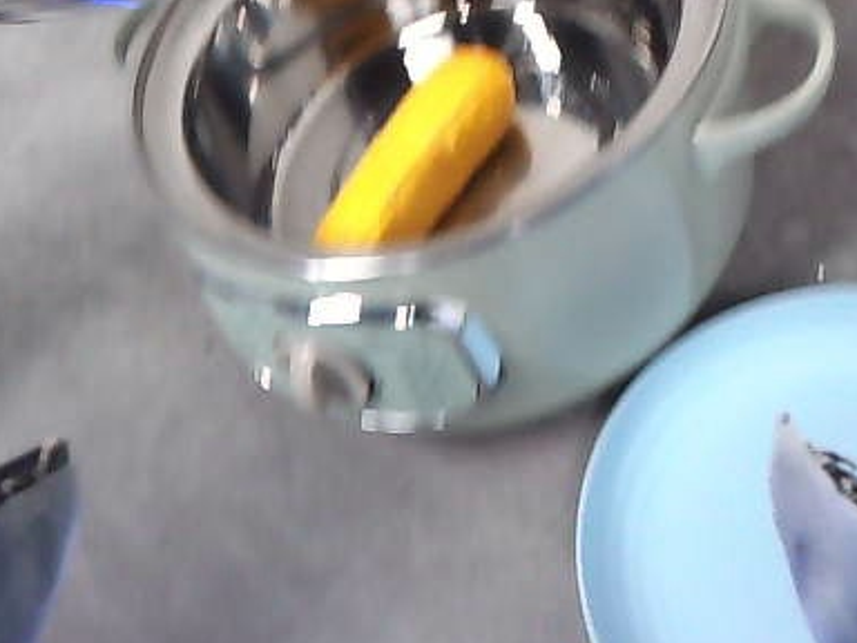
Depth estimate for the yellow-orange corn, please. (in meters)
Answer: 0.414 meters
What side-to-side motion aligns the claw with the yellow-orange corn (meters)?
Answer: Left 0.003 meters
